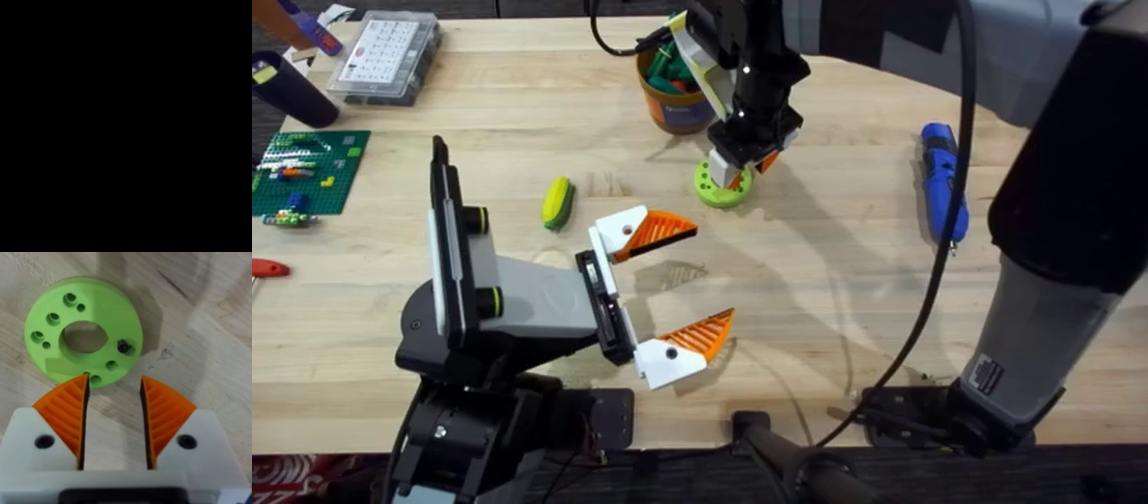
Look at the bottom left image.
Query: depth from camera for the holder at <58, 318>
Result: Approximately 18.3 centimetres
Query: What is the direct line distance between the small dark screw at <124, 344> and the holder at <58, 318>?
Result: Approximately 5.2 centimetres
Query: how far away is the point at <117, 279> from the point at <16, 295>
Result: Approximately 7.6 centimetres
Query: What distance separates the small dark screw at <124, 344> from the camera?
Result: Approximately 19.1 centimetres
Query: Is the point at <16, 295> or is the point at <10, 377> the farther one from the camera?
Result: The point at <10, 377>
